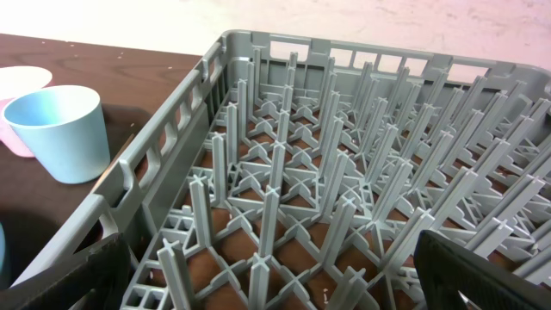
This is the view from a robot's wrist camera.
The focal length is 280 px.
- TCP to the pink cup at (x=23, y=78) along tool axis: 9.6 in
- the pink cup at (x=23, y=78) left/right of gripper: left
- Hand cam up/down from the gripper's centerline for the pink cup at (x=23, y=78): up
